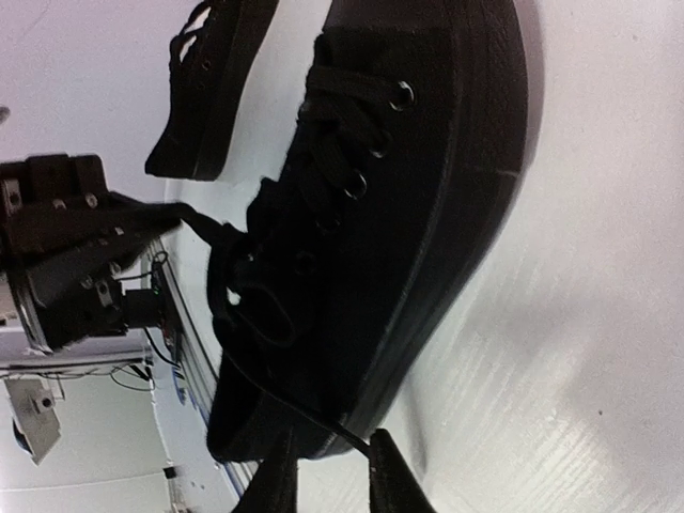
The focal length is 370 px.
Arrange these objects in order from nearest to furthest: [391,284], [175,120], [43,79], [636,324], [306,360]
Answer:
[636,324] → [391,284] → [306,360] → [175,120] → [43,79]

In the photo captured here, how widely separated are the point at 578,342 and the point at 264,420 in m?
0.126

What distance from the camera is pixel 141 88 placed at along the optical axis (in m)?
0.521

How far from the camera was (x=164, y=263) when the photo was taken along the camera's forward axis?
1.915 feet

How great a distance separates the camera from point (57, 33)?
15.60 inches

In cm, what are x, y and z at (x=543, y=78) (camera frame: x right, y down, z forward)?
(6.9, -5.9, 9.9)

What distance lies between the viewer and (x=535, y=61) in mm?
100

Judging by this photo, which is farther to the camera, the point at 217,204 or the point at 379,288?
the point at 217,204

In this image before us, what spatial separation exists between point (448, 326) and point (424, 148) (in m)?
0.071

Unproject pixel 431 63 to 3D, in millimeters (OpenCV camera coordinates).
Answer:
(27, -54, 92)

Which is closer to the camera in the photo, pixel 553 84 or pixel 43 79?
pixel 553 84

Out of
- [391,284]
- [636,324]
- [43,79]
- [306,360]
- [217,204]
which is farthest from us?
[43,79]

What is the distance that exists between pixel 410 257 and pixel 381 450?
0.190 ft

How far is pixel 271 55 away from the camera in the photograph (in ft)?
0.850

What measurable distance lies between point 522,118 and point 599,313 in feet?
0.206

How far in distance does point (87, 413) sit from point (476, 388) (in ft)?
5.481

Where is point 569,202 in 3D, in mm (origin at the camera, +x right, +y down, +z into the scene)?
(72, -17, 97)

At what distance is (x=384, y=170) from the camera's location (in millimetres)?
112

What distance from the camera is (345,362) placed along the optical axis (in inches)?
5.26

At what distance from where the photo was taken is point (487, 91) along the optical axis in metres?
0.089

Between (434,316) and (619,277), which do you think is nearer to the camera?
(619,277)

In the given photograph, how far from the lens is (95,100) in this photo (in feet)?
1.603

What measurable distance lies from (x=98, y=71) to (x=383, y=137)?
1.975 feet
